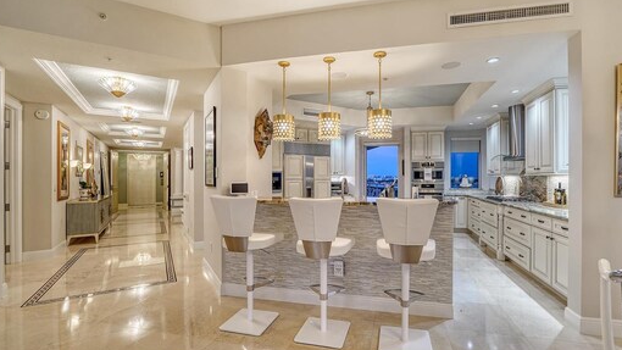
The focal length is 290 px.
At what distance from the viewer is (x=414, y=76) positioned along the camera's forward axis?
3.44m

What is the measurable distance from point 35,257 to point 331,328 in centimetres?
512

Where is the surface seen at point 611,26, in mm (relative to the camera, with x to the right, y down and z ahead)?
(2482, -1226, 2189)

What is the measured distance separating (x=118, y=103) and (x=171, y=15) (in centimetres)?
319

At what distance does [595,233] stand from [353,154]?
17.3 feet

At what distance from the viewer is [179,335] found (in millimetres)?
2537

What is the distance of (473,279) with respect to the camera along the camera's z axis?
3.56m

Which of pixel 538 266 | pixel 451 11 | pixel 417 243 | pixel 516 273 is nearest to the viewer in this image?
pixel 417 243

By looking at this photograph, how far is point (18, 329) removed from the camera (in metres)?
2.72

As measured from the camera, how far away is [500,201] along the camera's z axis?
4.32m

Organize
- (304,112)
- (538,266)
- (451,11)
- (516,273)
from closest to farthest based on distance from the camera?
(451,11) < (538,266) < (516,273) < (304,112)

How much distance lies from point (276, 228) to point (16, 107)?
4.50m

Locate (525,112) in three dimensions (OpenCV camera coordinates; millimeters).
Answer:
(3414, -988, 4336)

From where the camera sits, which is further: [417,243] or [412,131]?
[412,131]

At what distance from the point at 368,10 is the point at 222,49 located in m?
1.65

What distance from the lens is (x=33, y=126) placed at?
4.97 meters

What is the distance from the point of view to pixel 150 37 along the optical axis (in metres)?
3.02

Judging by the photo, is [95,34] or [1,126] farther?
[1,126]

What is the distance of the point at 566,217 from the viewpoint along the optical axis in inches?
105

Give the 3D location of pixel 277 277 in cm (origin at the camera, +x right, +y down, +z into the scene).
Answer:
(-35, 112, 322)

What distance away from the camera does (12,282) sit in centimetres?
389

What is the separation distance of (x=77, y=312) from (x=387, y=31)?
4.05 m

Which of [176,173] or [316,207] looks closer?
[316,207]
